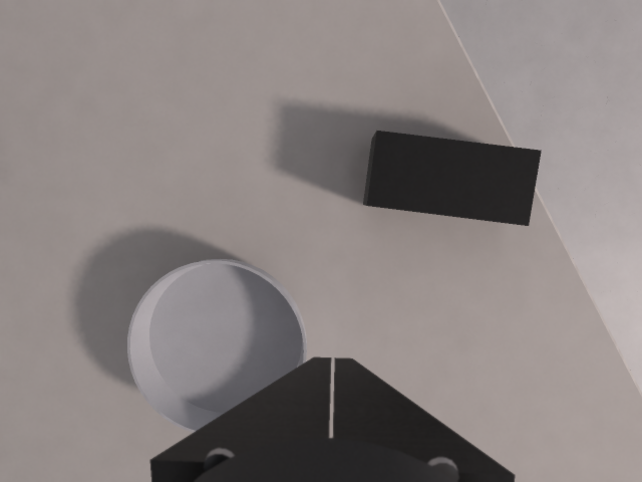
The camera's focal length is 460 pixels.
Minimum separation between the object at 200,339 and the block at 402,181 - 5.9 cm
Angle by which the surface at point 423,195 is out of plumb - 90 degrees
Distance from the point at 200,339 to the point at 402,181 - 14.0 cm
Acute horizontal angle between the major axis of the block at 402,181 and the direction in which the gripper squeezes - 6 degrees
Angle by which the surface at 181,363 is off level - 0 degrees
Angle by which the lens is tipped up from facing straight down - 6 degrees
